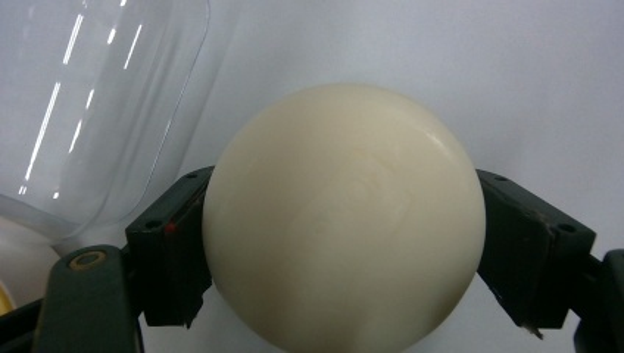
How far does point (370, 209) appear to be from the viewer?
0.064 m

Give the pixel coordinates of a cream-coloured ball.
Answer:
[342,221]

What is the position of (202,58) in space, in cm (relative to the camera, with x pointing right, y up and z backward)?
(-3.4, 3.7, -10.0)

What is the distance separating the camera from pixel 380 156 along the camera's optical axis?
0.211ft

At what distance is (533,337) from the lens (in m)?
0.107

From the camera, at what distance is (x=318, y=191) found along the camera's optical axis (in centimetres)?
6.5

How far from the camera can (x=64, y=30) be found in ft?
0.326

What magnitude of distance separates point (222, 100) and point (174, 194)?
0.124ft

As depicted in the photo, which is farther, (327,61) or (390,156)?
(327,61)

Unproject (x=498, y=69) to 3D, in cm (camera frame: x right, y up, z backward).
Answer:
(5.7, 3.3, -9.8)

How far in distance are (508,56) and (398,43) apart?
0.112 ft

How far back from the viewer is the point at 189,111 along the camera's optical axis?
10.2 cm

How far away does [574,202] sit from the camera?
103 millimetres

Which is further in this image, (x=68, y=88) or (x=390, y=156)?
(x=68, y=88)

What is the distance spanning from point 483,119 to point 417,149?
1.94 inches

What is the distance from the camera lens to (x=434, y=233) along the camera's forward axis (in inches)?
2.57
